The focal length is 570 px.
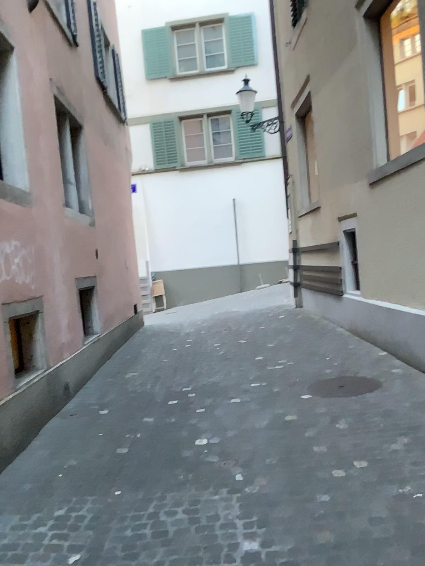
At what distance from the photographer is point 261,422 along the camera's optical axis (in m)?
4.48

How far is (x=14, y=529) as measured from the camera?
3023mm

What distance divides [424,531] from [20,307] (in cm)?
333

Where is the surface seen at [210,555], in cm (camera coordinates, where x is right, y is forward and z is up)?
(-1, 264, -128)

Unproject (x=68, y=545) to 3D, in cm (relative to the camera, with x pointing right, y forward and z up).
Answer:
(-73, 286, -133)

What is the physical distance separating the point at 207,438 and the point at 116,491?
3.25 ft

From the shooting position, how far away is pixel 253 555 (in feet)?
8.55

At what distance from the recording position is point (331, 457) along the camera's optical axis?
11.9 ft

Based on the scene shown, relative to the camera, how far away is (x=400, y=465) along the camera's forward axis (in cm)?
338

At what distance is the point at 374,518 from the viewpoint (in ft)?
9.20

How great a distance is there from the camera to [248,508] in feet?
10.2

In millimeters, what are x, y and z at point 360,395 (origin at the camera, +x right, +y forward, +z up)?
(1266, 4836, -964)

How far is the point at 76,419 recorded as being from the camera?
4907 millimetres

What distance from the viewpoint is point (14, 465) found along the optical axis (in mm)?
3916
